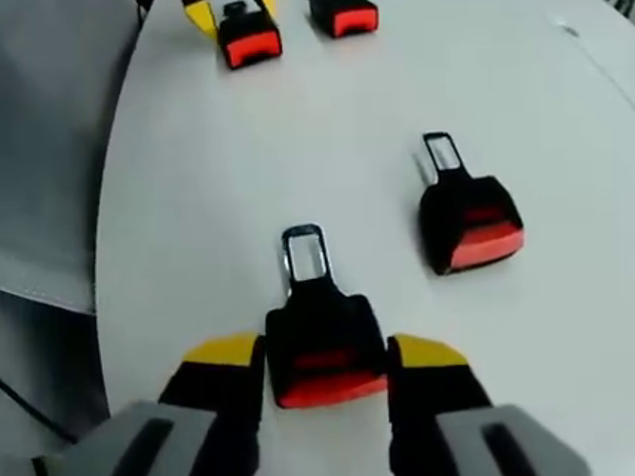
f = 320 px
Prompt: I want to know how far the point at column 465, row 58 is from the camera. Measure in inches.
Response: 9.1 in

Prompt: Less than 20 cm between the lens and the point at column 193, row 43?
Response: Nope

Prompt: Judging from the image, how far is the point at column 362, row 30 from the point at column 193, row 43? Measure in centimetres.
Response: 17.3 cm

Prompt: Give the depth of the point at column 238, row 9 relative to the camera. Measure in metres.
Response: 0.276 m

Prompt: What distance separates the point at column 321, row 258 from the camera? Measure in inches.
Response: 6.4 in

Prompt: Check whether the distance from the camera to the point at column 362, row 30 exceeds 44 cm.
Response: Nope

